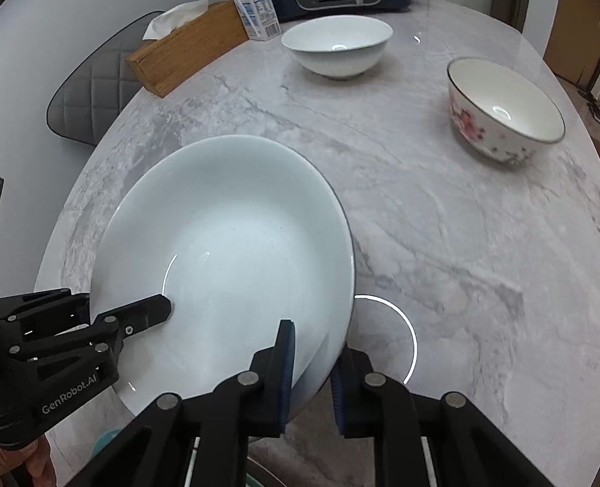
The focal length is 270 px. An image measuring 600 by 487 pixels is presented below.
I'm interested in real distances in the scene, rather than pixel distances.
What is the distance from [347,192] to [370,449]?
7.35 inches

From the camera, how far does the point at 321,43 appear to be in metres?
0.257

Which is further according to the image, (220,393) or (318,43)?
(318,43)

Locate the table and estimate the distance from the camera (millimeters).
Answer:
[481,285], 153 millimeters

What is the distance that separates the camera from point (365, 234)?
187mm

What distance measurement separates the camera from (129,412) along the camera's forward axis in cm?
16.9

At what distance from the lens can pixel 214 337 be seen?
154 millimetres

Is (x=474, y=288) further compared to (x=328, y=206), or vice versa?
(x=474, y=288)

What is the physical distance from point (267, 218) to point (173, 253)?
7.2 cm

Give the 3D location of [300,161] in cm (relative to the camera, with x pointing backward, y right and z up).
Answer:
(-12.1, 0.0, 3.8)

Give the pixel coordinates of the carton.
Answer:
[258, 12]

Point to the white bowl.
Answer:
[336, 47]

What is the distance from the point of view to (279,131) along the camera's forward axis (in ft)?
0.818

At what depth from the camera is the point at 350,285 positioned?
0.309 feet

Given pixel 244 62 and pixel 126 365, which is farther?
pixel 244 62

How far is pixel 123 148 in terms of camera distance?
327 millimetres

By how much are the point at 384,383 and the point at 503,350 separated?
131 millimetres

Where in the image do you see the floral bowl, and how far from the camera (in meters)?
(504, 109), 0.182 meters

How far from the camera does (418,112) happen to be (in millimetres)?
226

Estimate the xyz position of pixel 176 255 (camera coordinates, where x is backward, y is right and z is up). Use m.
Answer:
(-0.170, -0.085, -0.007)

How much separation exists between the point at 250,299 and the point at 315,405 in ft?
0.264

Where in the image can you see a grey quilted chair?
[90,89]
